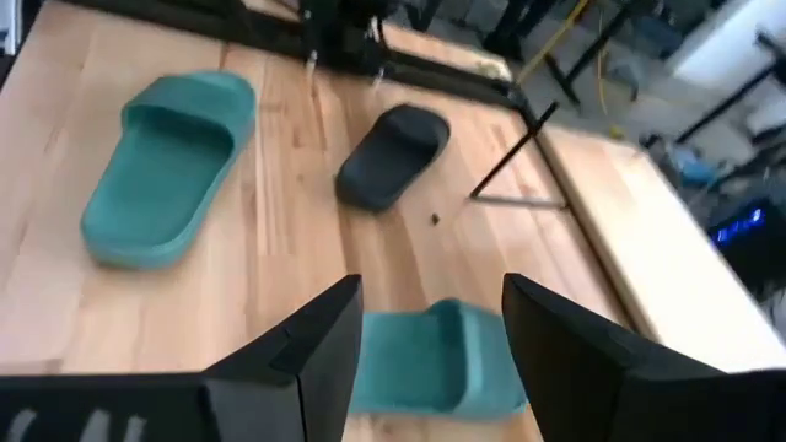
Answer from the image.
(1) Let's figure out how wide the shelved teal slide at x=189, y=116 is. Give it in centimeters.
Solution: 9.4 centimetres
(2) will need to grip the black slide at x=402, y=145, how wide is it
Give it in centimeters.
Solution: 8.3 centimetres
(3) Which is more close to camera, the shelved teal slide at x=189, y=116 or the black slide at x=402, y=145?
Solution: the shelved teal slide
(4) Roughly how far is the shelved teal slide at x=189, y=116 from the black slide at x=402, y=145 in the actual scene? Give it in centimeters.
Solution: 26.0 centimetres
